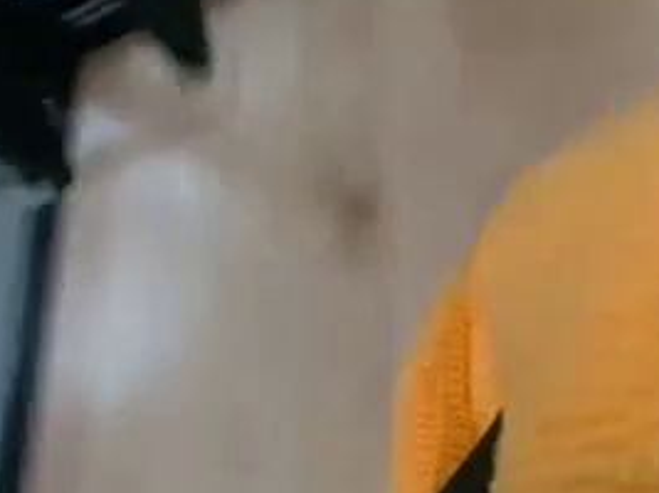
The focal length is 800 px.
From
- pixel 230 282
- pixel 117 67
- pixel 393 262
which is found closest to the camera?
pixel 393 262

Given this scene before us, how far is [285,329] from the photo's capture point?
37.4 centimetres

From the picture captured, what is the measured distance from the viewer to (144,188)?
48.4cm

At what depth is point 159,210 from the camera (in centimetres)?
46.8

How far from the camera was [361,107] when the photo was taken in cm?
39.7

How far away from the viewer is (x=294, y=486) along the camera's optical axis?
1.107 ft

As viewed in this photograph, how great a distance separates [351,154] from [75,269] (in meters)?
0.195

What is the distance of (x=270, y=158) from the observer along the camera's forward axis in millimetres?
425

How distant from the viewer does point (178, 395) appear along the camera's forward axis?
0.402 meters

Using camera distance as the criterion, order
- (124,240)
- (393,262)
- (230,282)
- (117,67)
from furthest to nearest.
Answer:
1. (117,67)
2. (124,240)
3. (230,282)
4. (393,262)

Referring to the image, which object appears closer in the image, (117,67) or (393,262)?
(393,262)

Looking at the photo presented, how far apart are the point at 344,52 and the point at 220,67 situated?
0.302ft

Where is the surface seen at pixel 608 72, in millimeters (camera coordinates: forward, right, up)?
(314, 113, 71)

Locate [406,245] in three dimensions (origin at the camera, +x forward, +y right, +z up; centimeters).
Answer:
(34.7, 3.4, 0.0)

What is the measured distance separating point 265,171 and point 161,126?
101mm

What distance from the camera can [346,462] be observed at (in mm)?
325

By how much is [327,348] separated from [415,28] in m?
0.162

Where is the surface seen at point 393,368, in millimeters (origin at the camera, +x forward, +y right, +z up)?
(328, 27, -50)

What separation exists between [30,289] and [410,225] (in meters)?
0.267

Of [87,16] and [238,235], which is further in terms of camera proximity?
[87,16]

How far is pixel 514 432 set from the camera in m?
0.077

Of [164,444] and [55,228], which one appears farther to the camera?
[55,228]

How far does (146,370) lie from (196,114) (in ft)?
0.489
